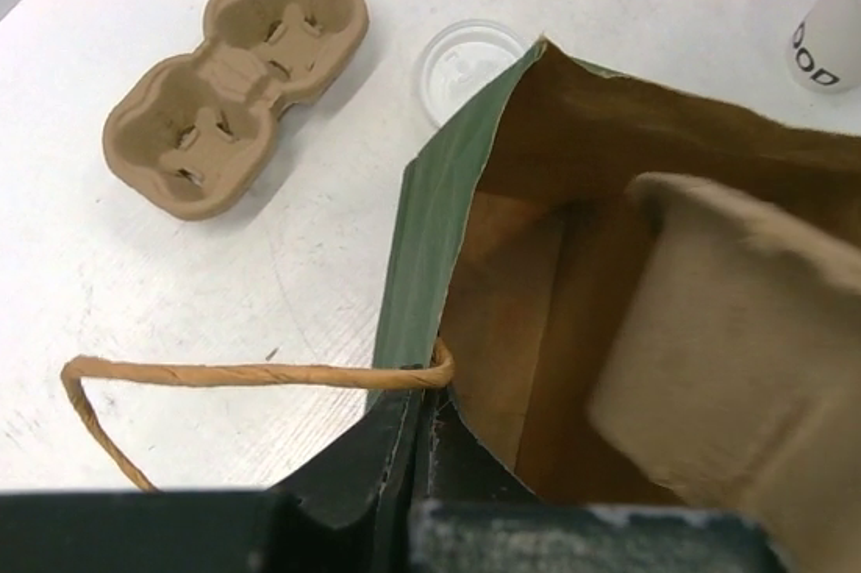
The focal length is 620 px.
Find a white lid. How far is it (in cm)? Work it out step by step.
Location: (468, 53)
Endpoints: (421, 95), (502, 25)
Size in the image = sqrt((502 - 421)^2 + (95 - 25)^2) = 107 px
Actual size ≈ 8.6 cm
Distance from the camera = focal length * actual size / size in the image = 620 * 8.6 / 107 = 49.8 cm
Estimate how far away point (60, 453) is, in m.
0.450
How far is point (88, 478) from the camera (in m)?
0.447
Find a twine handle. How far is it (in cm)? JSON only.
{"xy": [425, 377], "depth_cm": 12.4}
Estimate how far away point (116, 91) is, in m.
0.487
